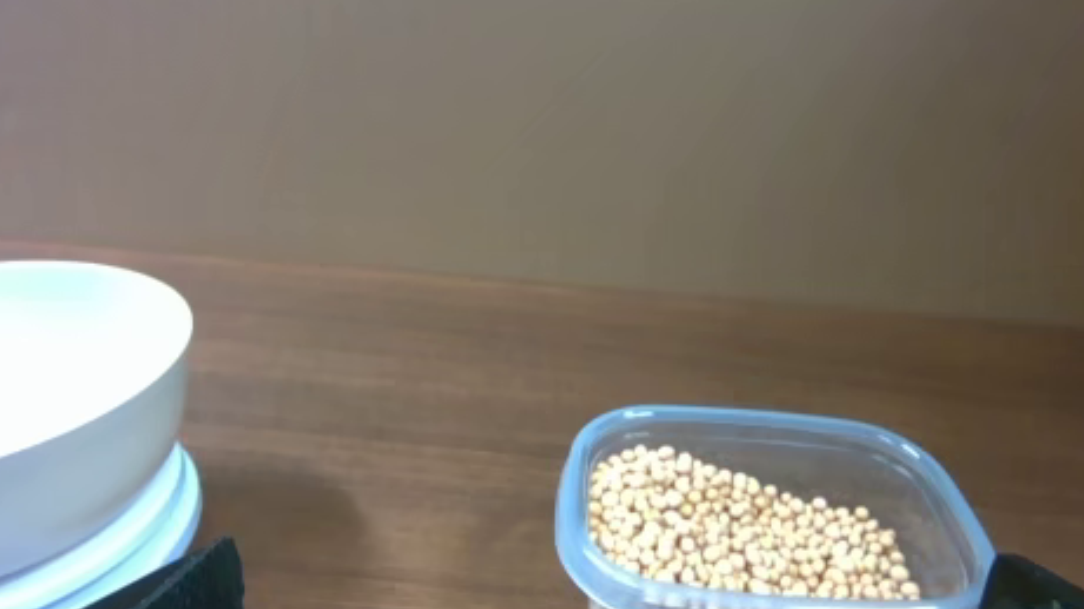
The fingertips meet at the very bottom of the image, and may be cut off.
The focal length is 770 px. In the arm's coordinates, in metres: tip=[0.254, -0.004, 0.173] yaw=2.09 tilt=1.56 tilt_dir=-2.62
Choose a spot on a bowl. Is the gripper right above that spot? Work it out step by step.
Bowl: at (27, 349)
Where the gripper would land: below the picture
Error right in the picture ≈ -0.263 m
Error up in the picture ≈ 0.235 m
Picture right, in the arm's axes = (cos(yaw), sin(yaw)) = (cos(2.09), sin(2.09)) = (-0.496, 0.868)
Picture up, in the arm's axes = (-sin(yaw), cos(yaw)) = (-0.868, -0.496)
Move = error right × picture right + error up × picture up = -0.263 × (-0.496, 0.868) + 0.235 × (-0.868, -0.496) = (-0.074, -0.345) m
Goal = tip + move = (0.254, -0.004) + (-0.074, -0.345) = (0.180, -0.349) m
Length of the move = √((-0.074)² + (-0.345)²) = 0.353 m
Lined up (within 0.02 m)? 0.353 ≥ 0.02, so no
